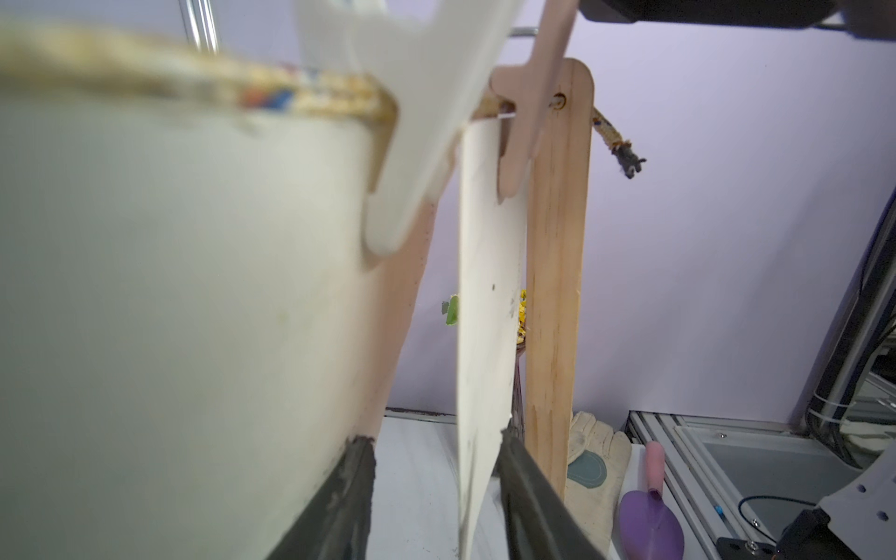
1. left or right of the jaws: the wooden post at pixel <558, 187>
right
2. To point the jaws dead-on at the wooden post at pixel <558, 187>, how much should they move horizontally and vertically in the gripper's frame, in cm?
right: 5.6; up: 5.5
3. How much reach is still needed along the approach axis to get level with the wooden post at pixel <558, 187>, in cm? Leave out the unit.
9.0
